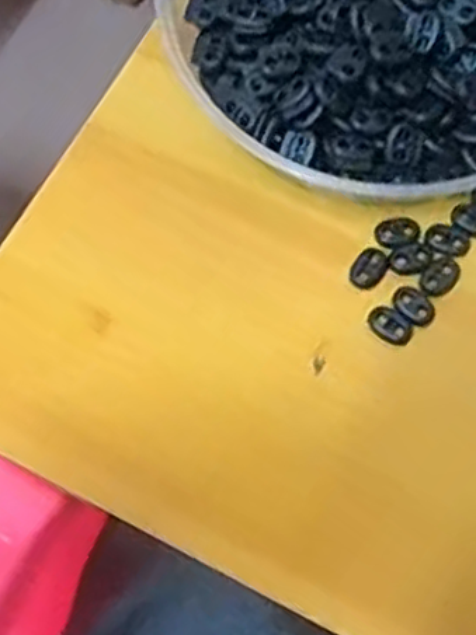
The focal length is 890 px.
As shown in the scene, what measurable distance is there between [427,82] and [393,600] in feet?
0.793

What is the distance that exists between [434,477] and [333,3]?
0.772 feet

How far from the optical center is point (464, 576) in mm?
393

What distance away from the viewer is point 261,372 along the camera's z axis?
1.392 feet

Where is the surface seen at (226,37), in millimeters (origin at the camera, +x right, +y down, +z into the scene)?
(-5, -141, 455)

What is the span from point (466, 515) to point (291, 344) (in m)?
0.114

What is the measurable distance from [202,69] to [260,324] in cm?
13.7

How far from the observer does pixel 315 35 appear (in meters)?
0.439

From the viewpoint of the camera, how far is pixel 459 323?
42.3 centimetres

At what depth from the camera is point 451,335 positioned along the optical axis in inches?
16.59

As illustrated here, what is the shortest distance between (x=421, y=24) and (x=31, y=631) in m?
0.353

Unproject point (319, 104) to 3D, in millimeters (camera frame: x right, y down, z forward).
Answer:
(40, -103, 433)

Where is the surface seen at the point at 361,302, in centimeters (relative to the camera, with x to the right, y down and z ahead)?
(6.0, -0.7, 42.8)

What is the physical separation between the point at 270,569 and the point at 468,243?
18.5 cm

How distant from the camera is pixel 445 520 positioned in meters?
0.401

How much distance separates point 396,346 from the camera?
0.422m

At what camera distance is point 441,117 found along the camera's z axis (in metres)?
0.422

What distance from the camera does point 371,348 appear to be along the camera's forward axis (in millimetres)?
422
